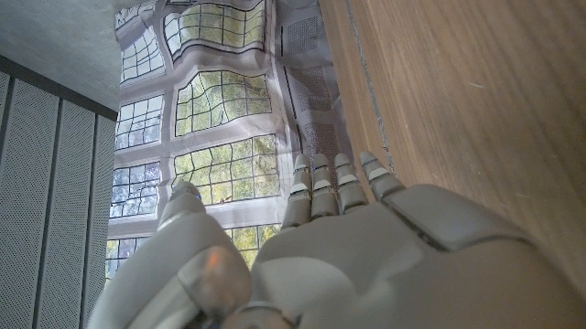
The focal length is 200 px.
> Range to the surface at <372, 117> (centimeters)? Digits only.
35.8
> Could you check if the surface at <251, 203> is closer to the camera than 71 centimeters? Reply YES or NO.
YES.
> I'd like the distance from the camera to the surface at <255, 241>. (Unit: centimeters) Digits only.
52.9
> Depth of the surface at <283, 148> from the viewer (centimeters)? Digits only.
55.7
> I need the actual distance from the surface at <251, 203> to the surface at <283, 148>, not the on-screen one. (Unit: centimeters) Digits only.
16.1
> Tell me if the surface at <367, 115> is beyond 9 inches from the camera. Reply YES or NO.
YES.
